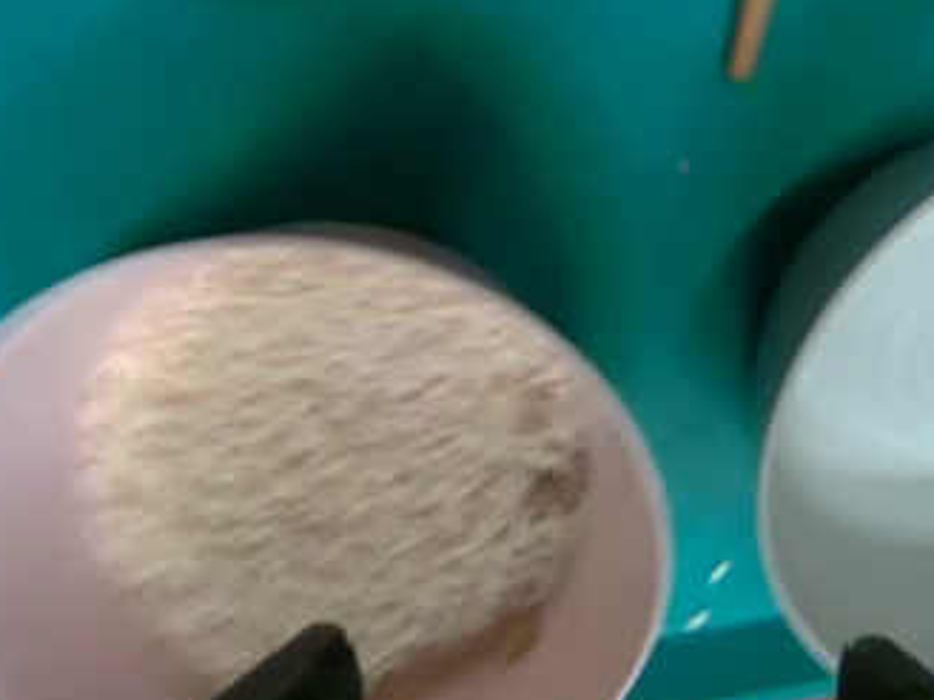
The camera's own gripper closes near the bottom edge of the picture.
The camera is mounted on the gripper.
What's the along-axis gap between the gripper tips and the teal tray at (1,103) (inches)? It's 3.8 inches.
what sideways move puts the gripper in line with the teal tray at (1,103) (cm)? 10.7 centimetres to the left, approximately.
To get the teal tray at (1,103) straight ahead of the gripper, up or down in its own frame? Shift up.
